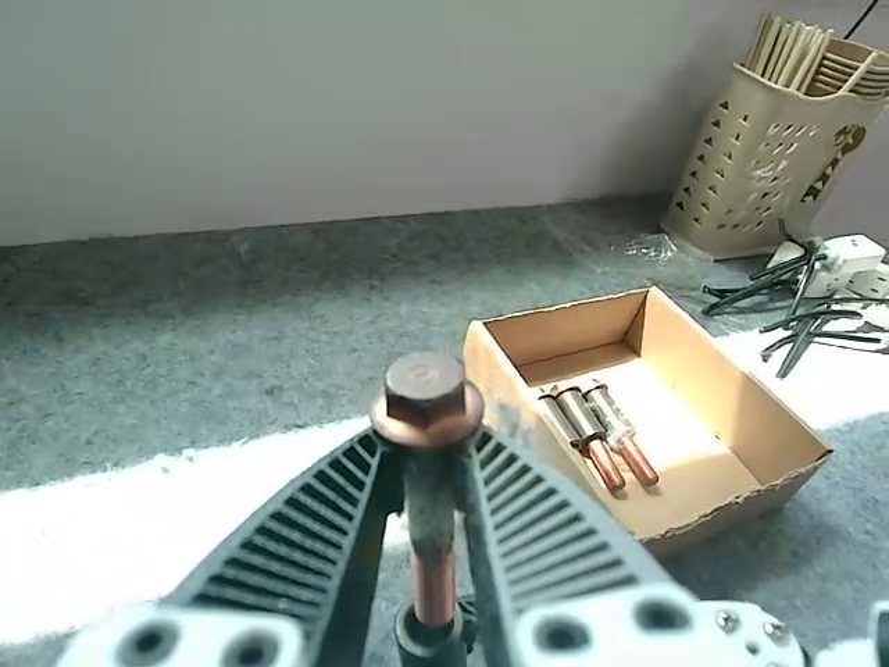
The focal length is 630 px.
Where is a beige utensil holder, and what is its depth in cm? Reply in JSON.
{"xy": [771, 139], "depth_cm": 49.5}
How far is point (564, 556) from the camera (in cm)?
8.5
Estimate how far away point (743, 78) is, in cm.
48.5
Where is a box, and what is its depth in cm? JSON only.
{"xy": [757, 410], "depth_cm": 37.6}
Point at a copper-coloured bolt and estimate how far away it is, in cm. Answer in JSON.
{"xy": [425, 398], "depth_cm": 11.0}
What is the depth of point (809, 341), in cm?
50.5
